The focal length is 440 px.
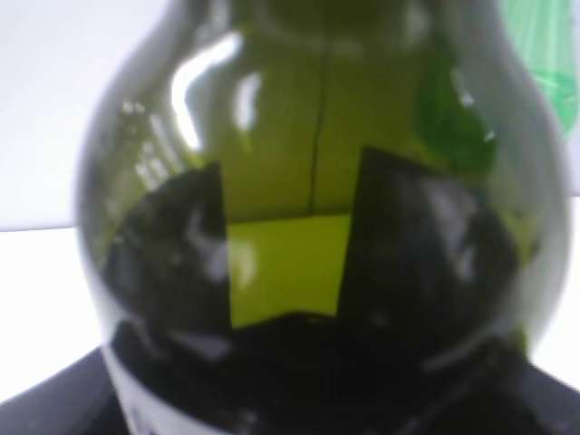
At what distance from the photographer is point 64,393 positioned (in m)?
0.07

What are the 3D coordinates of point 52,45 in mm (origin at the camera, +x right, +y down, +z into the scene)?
(-158, -104, 294)

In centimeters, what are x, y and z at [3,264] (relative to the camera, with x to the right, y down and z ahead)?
(-20.2, 4.2, 31.3)

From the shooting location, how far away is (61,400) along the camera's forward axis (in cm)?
7.0

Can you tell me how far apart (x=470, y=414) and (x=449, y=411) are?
11 mm

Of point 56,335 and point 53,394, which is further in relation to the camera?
point 56,335

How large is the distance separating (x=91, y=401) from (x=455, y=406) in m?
0.07

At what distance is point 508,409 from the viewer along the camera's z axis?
0.07 metres

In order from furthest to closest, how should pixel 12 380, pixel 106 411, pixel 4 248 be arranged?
pixel 4 248 > pixel 12 380 > pixel 106 411

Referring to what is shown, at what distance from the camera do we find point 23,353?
0.817 feet

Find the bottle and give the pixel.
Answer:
(313, 181)

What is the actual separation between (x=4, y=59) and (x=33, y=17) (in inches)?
1.31

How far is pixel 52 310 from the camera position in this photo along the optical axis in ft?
0.92

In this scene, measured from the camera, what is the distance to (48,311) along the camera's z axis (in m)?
0.28

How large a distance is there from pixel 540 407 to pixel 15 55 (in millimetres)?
333

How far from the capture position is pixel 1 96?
302 mm

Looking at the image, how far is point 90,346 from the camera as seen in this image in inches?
10.23

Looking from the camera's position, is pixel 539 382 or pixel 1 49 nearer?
pixel 539 382
